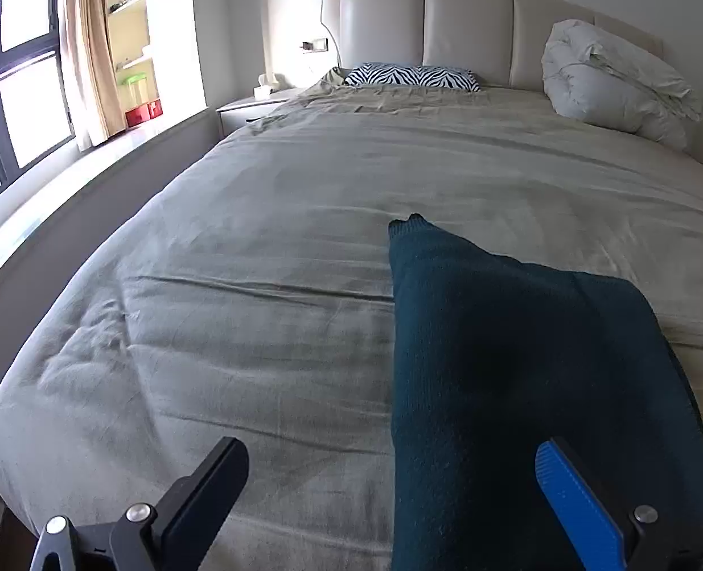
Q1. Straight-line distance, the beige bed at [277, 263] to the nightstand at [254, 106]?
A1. 1.719 m.

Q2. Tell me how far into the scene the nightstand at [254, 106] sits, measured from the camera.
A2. 1.680 m.

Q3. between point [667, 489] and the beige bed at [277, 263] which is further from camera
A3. The beige bed at [277, 263].

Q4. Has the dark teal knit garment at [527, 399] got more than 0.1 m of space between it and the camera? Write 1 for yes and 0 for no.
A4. 1

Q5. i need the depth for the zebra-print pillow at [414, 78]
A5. 1.439 m.

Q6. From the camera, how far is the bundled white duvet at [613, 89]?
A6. 0.883 m.

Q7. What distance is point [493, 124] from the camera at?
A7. 0.785 m.

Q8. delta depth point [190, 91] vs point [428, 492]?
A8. 1.901 m.

